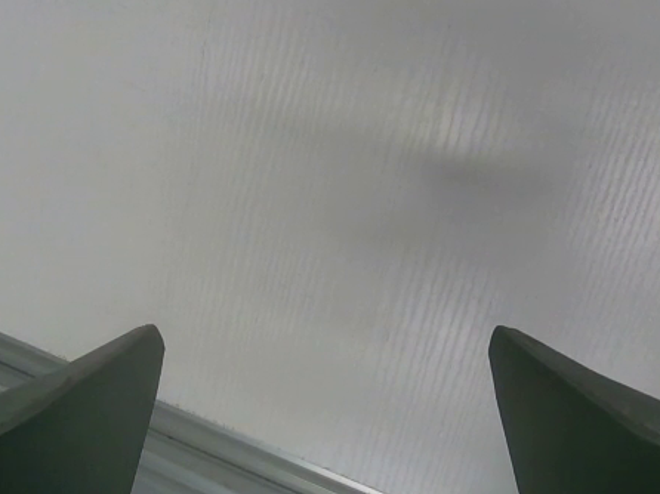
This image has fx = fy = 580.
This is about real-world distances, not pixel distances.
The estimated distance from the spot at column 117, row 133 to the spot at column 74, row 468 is 24 cm.
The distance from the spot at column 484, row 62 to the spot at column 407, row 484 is 21 cm.
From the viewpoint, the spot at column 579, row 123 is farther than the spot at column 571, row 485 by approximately 14 cm.
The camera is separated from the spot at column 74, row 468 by 10 cm.
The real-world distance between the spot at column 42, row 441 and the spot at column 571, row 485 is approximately 9 cm.
